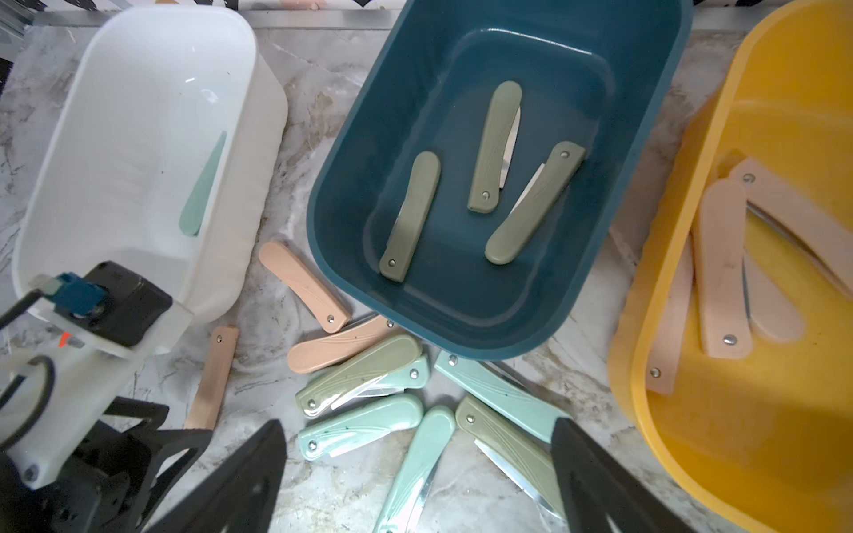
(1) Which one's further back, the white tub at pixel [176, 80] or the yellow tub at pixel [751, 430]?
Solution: white tub
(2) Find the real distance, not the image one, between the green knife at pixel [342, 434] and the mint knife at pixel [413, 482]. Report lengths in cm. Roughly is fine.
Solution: 6
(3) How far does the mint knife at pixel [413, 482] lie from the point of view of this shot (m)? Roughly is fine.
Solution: 0.20
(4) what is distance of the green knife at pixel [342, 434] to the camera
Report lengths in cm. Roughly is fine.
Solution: 22
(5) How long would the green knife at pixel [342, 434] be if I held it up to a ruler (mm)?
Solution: 98
